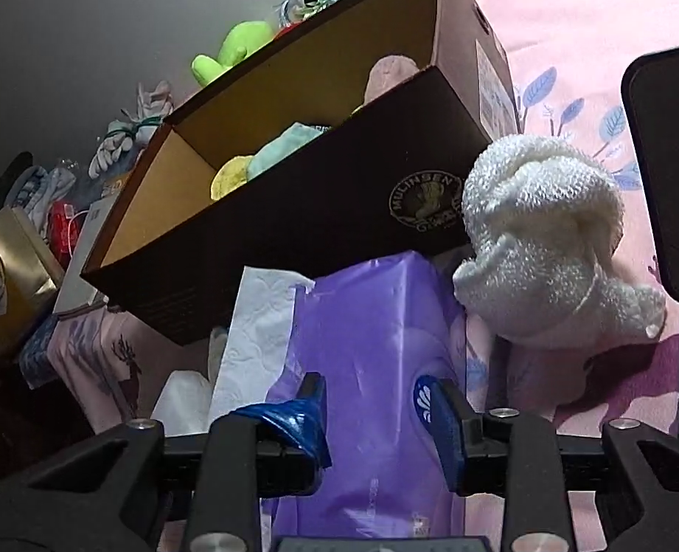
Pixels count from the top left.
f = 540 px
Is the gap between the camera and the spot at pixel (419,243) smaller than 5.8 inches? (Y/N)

N

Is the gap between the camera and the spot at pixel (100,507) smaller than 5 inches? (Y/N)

Y

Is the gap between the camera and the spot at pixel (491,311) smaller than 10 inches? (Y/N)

Y

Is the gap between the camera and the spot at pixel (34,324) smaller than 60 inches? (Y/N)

Y

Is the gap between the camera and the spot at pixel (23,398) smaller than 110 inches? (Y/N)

Y

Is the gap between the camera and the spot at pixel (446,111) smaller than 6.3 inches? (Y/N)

N

